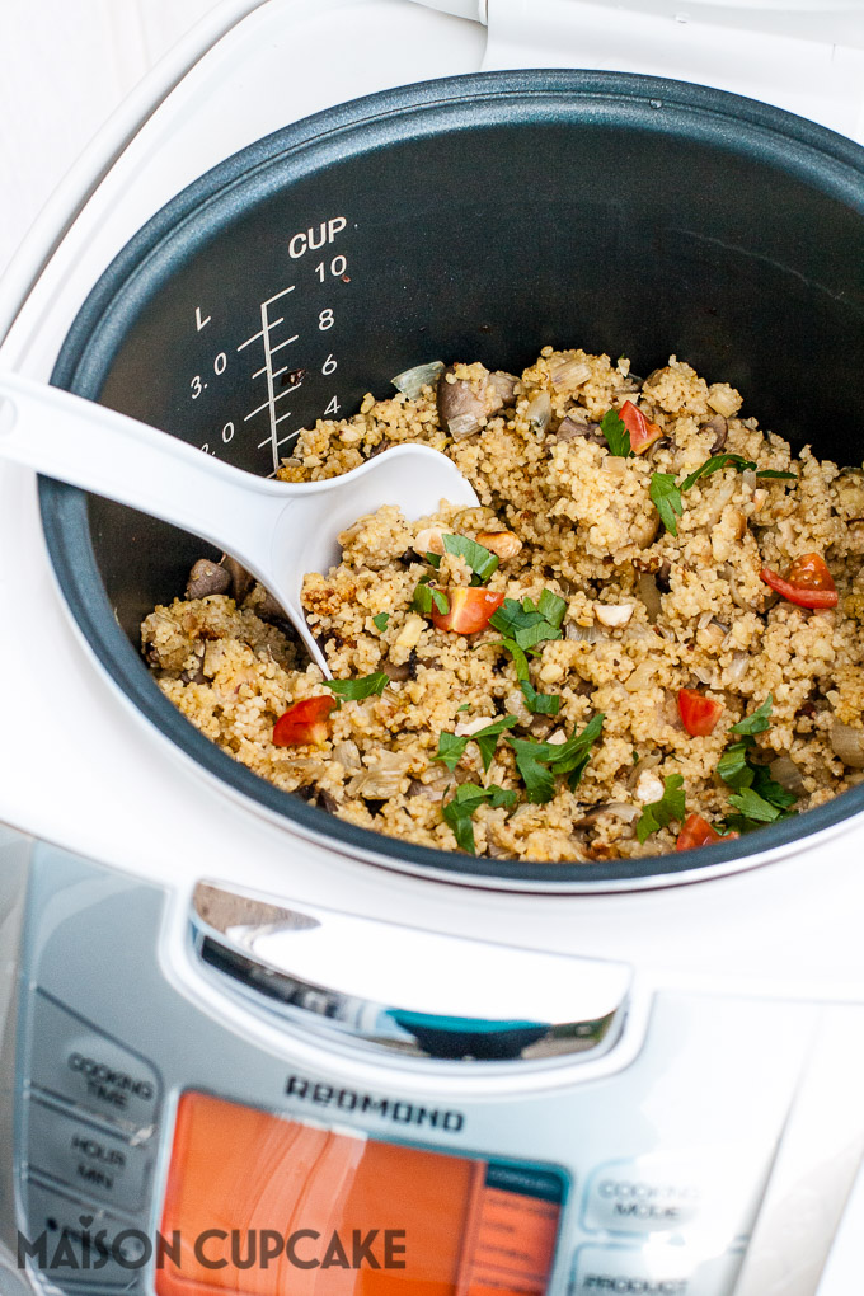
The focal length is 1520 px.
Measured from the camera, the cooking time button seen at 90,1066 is 35.0 cm away.
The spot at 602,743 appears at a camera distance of 46.1 cm.
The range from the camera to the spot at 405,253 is 48.8 cm.
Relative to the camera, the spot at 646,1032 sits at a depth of 33.2 cm.
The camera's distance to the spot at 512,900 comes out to 34.9 cm.
